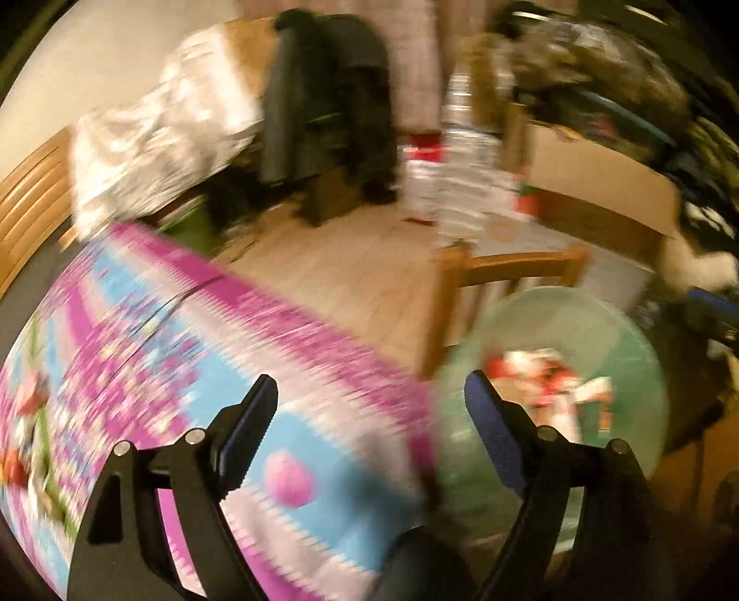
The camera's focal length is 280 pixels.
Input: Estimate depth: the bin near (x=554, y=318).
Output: 0.294 metres
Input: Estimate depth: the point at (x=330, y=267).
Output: 1.140 metres
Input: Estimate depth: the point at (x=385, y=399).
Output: 0.231 metres
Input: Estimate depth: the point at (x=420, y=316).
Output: 0.967 metres
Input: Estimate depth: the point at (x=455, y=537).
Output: 0.169 metres
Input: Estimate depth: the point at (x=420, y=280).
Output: 1.082 metres
